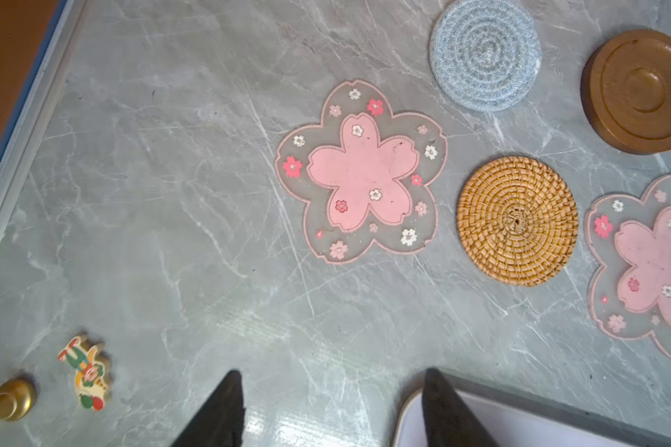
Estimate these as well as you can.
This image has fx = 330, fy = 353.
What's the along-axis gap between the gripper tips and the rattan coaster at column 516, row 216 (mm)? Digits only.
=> 192
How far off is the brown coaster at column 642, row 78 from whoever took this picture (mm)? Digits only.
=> 304
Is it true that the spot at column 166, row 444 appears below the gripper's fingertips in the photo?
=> yes
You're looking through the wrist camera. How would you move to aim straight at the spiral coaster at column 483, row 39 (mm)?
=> 137 right and 77 up
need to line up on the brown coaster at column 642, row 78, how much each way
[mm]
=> 286 right and 47 up
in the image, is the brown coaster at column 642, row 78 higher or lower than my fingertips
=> higher
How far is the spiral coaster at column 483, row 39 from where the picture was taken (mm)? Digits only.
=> 302
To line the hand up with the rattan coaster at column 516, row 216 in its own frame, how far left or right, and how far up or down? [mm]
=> 161 right and 53 down
